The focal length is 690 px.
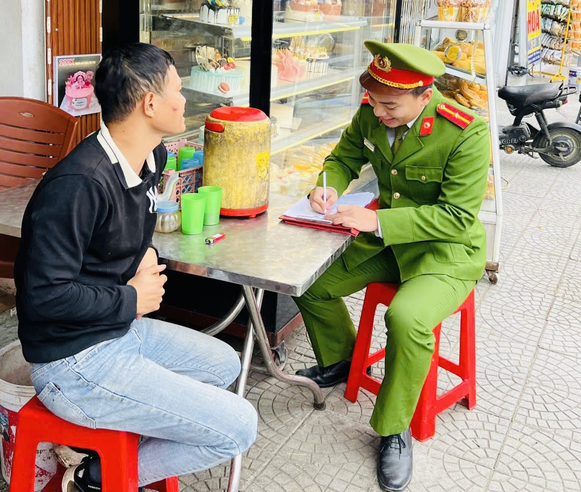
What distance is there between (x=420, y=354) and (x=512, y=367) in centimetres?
116

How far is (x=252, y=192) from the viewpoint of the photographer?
8.45 feet

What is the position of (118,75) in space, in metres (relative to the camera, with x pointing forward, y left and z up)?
(1.84, 0.46, 0.46)

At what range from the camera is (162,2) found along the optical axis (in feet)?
10.8

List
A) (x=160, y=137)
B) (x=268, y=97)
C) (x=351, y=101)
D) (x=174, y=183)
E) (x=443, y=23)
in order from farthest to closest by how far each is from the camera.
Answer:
(x=351, y=101)
(x=443, y=23)
(x=268, y=97)
(x=174, y=183)
(x=160, y=137)

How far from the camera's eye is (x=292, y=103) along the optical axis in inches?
164

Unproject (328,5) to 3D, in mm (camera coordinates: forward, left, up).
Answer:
(4324, -236, 1512)

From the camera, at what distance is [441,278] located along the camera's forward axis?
110 inches

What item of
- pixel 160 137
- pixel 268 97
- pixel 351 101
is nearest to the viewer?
pixel 160 137

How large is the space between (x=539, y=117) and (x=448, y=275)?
5.01m

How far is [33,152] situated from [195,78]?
89cm

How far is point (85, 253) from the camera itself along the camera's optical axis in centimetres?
183

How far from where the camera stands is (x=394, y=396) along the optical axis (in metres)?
2.60

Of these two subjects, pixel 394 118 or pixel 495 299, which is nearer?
pixel 394 118

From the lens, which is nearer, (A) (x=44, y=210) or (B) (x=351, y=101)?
(A) (x=44, y=210)

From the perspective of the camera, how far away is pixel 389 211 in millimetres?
2736

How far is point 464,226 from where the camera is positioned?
9.05 feet

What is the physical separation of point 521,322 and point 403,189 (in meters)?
1.53

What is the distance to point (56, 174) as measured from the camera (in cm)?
175

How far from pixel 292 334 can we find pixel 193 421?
188 cm

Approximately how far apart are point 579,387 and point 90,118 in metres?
2.89

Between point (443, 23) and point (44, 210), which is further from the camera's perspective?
point (443, 23)

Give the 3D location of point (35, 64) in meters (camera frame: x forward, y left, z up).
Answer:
(3.42, 1.27, 0.90)
